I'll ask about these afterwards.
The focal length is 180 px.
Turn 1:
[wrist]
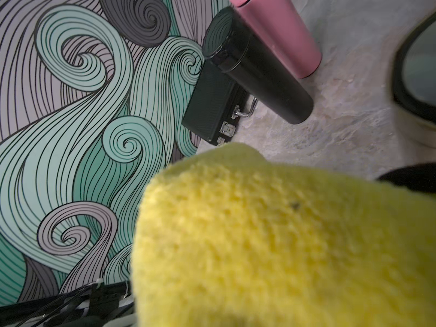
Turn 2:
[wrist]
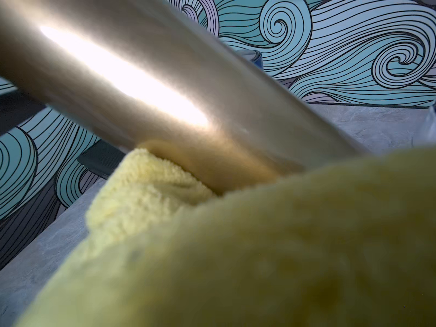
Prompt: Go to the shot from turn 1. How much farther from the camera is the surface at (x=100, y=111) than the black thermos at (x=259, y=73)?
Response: Approx. 267 mm

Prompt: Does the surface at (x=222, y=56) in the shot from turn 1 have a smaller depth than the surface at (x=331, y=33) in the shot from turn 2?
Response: Yes

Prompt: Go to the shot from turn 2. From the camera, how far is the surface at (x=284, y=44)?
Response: Approx. 495 mm

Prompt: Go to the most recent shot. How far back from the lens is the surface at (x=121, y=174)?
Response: Approx. 79 mm

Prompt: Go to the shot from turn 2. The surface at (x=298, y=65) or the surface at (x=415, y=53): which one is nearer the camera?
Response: The surface at (x=415, y=53)

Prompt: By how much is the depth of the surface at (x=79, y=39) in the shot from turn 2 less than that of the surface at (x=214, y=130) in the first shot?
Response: 399 mm

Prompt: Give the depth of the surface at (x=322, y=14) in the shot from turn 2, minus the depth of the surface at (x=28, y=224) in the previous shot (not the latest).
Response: -114 mm

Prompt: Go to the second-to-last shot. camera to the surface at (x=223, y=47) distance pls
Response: Approx. 220 mm

